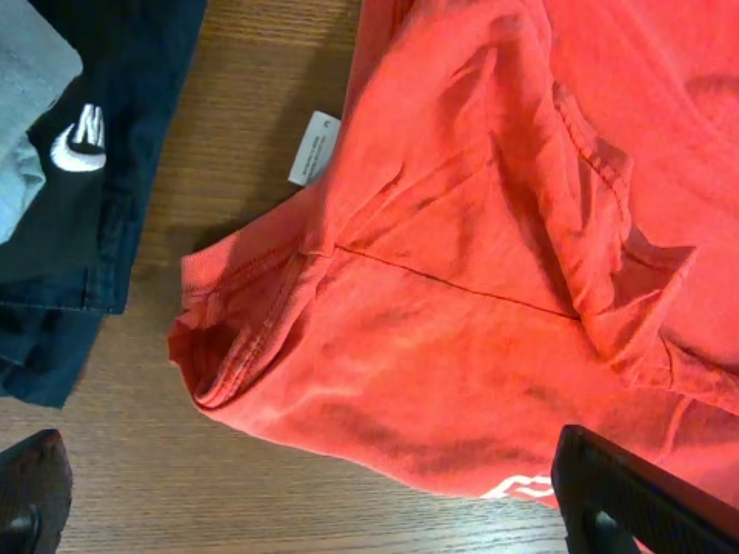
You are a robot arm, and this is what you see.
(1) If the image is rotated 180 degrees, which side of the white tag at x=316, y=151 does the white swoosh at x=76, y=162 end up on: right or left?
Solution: right
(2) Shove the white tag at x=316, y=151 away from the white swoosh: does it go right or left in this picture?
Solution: right
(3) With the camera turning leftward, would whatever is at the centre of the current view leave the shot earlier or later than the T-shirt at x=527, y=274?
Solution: later
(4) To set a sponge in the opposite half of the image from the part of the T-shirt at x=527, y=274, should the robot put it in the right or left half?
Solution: left
